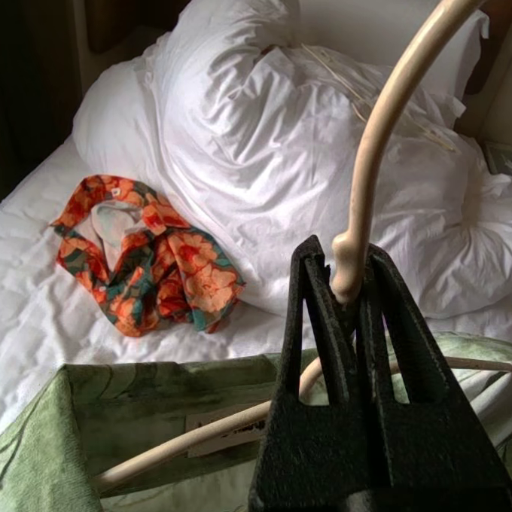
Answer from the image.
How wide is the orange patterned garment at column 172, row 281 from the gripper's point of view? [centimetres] 22.8 centimetres
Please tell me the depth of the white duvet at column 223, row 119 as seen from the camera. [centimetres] 87.0 centimetres
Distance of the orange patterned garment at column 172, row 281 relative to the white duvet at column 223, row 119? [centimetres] 30.3 centimetres
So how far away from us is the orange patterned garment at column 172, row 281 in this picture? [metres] 0.871 metres
